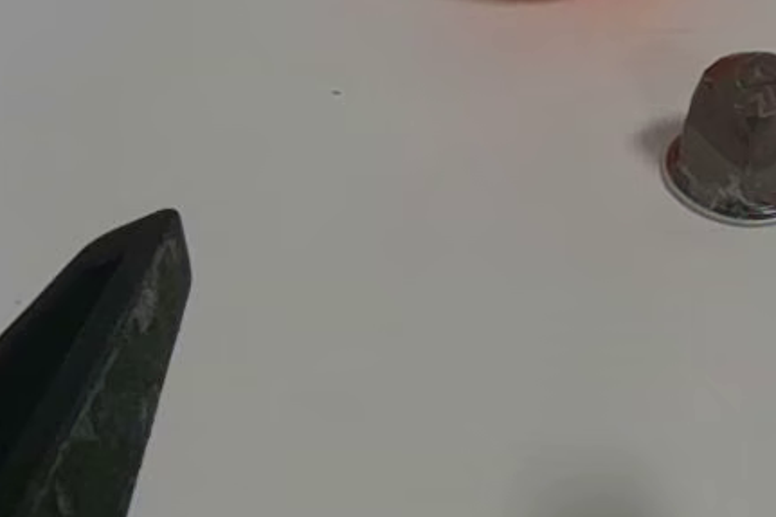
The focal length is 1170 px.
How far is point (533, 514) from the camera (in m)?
0.234
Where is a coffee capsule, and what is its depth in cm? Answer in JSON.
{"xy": [746, 137], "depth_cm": 27.5}
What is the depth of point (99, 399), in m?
0.117
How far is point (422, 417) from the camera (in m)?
0.251
